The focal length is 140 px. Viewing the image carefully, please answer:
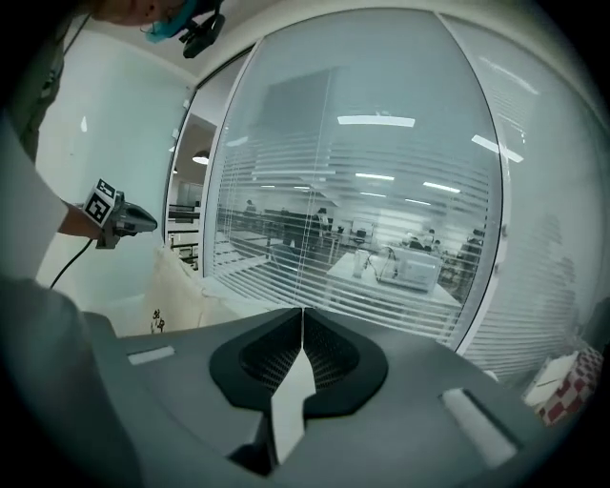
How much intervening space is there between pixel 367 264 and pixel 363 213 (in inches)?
5.16

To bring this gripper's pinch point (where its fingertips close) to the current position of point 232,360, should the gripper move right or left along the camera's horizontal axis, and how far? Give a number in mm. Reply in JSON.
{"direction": "left", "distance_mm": 23}

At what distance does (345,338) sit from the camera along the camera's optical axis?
0.206 ft

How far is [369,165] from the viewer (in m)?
0.349

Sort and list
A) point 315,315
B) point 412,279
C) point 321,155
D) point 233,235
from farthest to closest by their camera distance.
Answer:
point 233,235, point 321,155, point 412,279, point 315,315

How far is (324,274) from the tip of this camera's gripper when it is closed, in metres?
0.289

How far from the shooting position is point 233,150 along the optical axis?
1.737ft

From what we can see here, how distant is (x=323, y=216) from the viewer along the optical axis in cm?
40.0

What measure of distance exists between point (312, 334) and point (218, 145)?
860 millimetres

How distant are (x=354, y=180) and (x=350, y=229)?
0.443 feet

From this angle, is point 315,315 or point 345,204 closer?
point 315,315

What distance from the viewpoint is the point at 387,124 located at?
1.034 ft

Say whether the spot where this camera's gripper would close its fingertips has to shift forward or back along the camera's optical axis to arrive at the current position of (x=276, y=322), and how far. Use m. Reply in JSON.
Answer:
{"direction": "back", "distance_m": 0.028}

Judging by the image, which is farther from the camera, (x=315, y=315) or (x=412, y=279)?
(x=412, y=279)

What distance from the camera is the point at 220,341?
0.055 meters

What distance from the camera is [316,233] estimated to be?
1.326ft

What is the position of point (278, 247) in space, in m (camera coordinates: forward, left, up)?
(0.449, 0.083, -0.021)

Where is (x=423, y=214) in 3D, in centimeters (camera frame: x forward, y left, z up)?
(29.8, -29.5, 6.4)

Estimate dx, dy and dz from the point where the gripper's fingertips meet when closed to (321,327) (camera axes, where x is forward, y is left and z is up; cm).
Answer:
(-2.7, -1.7, 0.0)

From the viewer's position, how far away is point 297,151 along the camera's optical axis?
433 mm

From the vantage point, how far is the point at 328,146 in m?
0.392

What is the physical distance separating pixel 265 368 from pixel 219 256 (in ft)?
1.807

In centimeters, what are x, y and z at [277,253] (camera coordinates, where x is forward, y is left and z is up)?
(44.8, 8.6, -3.9)

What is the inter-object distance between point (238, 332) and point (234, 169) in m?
0.628

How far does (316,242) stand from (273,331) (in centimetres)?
33.9

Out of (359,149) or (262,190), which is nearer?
(359,149)

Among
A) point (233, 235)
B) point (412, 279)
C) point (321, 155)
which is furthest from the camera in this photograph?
point (233, 235)
